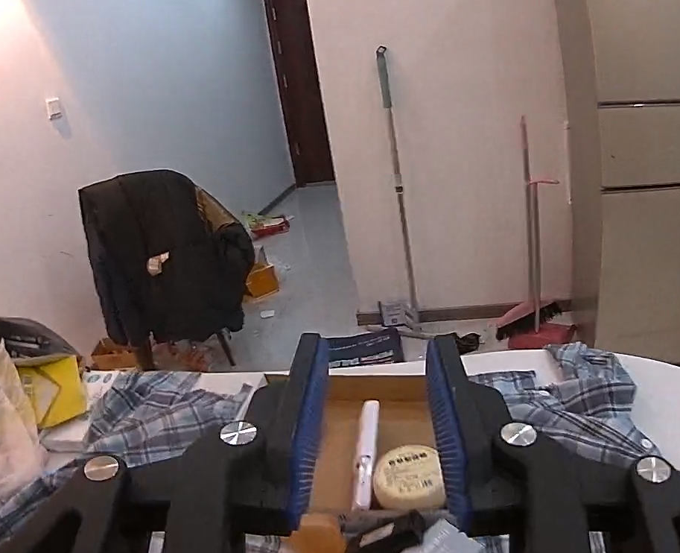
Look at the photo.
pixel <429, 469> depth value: 0.380 meters.
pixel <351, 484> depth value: 0.435 meters.
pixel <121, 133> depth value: 2.268 meters.
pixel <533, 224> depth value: 1.482 meters.
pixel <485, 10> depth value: 1.410 meters.
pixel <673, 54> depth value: 0.903 meters.
